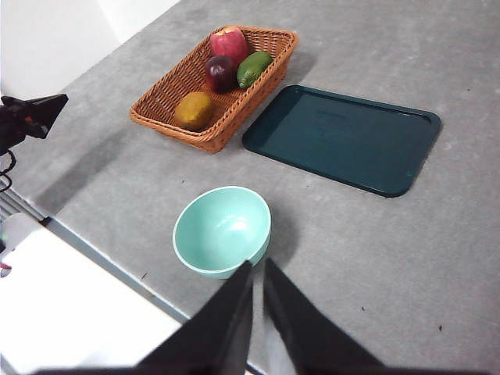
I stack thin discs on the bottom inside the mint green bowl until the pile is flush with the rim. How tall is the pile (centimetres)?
around 5.6 cm
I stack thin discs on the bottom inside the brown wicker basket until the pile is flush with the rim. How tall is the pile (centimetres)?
around 5.4 cm
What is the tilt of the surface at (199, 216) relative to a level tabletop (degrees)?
around 75°
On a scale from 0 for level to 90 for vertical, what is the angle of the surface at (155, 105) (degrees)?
around 73°
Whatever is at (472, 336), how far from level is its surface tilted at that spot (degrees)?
around 0°
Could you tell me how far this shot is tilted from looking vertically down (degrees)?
around 41°
